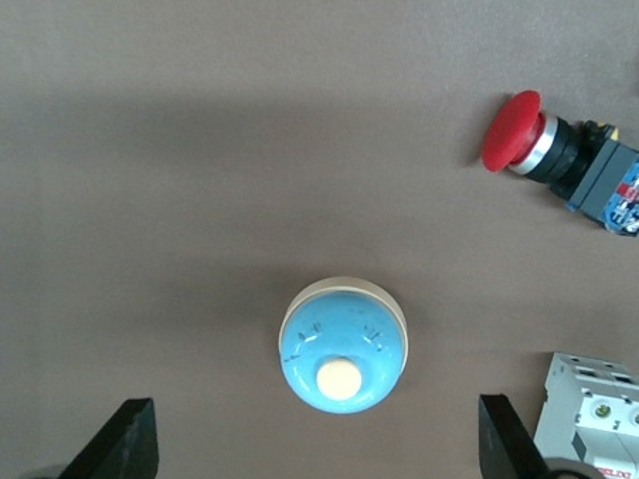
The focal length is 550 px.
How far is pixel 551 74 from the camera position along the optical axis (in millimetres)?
238

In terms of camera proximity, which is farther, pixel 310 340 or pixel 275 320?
pixel 275 320

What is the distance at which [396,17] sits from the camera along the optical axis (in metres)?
0.239

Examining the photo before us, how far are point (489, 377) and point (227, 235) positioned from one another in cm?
15.2

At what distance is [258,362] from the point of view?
29.4cm

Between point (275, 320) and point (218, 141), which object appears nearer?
point (218, 141)

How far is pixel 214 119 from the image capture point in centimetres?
26.1

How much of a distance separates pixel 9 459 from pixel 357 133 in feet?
0.885

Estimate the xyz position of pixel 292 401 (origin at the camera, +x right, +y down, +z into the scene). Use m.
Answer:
(-0.014, 0.086, 0.299)

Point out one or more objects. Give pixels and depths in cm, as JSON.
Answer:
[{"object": "white circuit breaker", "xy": [605, 438], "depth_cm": 23.3}]

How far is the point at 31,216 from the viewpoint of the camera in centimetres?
28.4

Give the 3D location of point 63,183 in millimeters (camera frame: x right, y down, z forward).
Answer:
(-127, -28, 278)

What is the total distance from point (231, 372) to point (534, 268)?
0.165 metres

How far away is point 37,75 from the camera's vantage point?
0.264 m

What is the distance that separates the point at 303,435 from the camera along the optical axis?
30.4 cm

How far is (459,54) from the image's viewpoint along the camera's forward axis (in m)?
0.240

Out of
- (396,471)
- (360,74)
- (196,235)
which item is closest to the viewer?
(360,74)

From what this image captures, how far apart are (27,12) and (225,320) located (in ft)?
0.575
